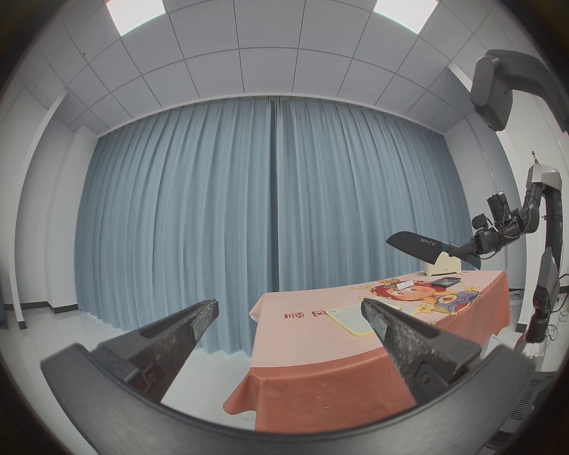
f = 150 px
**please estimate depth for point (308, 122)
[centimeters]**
About 155.9 cm from the camera.

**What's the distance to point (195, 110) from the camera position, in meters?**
It's 1.496 m away.

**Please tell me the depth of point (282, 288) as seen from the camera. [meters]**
Roughly 1.205 m.

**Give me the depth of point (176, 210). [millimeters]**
The camera is 1284 mm from point (176, 210).

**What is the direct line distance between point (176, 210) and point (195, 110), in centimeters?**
It's about 134.9 cm.

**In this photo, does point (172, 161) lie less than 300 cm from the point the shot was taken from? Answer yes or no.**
yes

